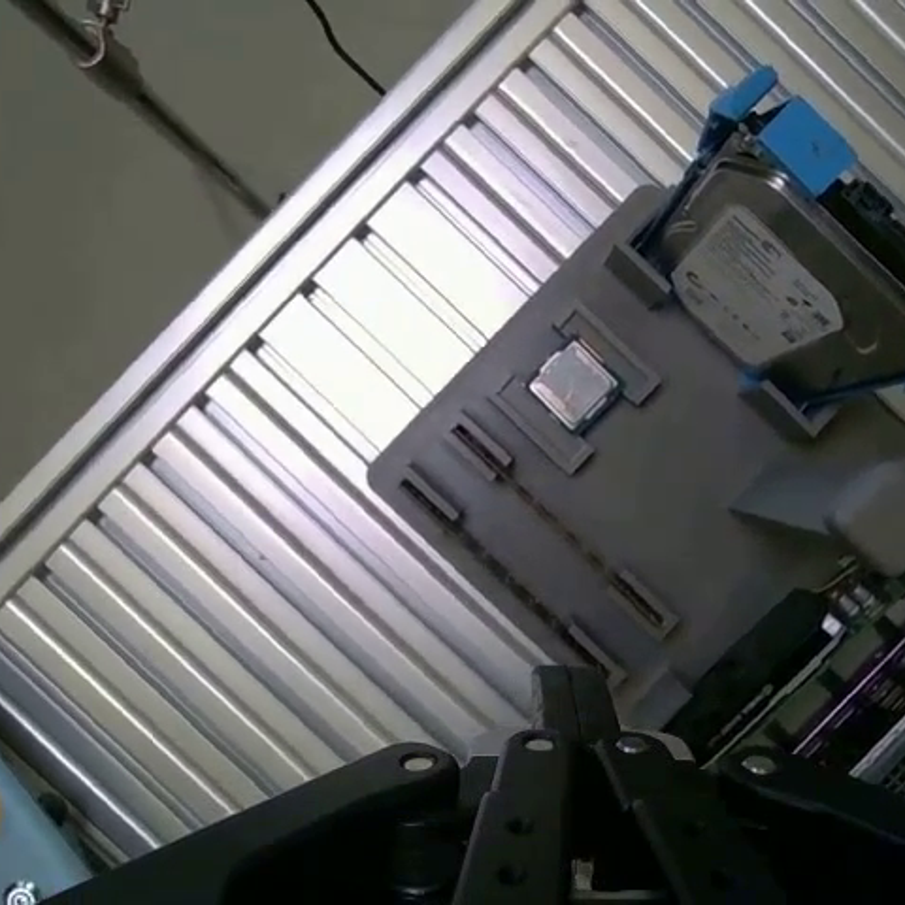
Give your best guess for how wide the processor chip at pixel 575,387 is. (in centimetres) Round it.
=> 4 centimetres
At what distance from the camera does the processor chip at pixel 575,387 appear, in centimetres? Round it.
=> 36 centimetres
